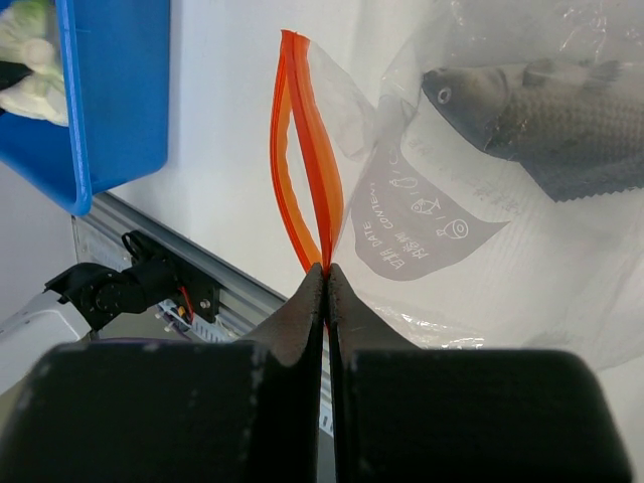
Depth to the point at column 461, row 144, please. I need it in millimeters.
Roughly 305 mm.
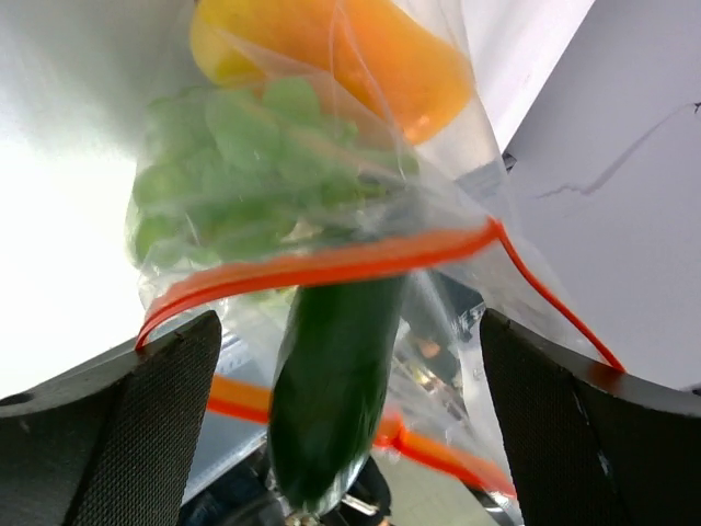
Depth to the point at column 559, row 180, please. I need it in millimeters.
Roughly 668 mm.
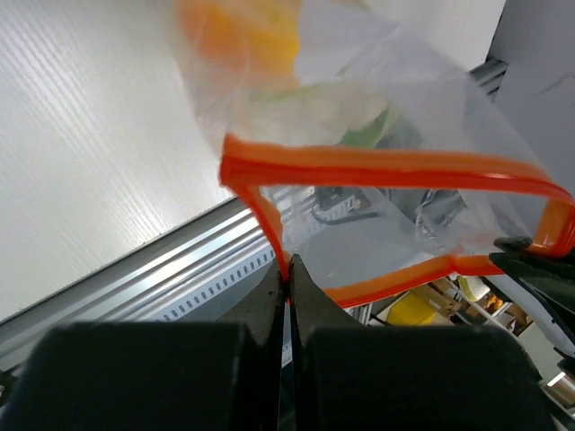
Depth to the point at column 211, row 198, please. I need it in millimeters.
Roughly 382 mm.
